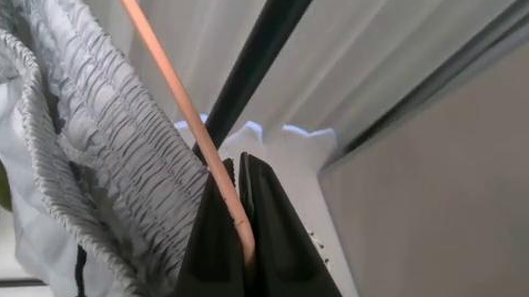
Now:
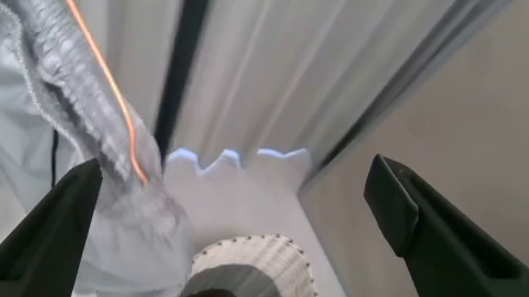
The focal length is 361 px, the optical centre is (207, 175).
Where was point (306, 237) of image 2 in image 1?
[321, 223]
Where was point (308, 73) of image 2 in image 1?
[351, 53]
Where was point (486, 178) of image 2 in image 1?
[528, 193]
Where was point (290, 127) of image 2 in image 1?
[319, 107]
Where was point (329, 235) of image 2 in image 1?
[345, 224]
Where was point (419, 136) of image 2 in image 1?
[461, 136]
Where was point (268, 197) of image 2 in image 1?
[287, 178]
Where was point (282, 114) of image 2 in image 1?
[314, 93]
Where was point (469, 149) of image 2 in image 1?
[516, 158]
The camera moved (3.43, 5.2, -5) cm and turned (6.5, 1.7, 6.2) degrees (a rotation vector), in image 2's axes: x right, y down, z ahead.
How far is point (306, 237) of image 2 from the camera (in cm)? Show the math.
In image 1: (321, 223)
Lens distortion: small
Without the rotation = (321, 223) rotated by (-6.5, -1.7, -6.2) degrees = (318, 252)
Disparity in y = 252 - 237 = 15 px
Pixels from centre = 252 - 175 = 77 px
Depth = (focal length * move down - pixels from centre * move ahead) / disparity = (361 * 5.2 - 77 * (-5)) / 15 = (1877.2 - (-385)) / 15 = 2262.2 / 15 = 150.8 cm
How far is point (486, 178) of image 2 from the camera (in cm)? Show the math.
In image 1: (528, 193)
Lens distortion: too large to triangulate
Depth by eye: about 96.9 cm
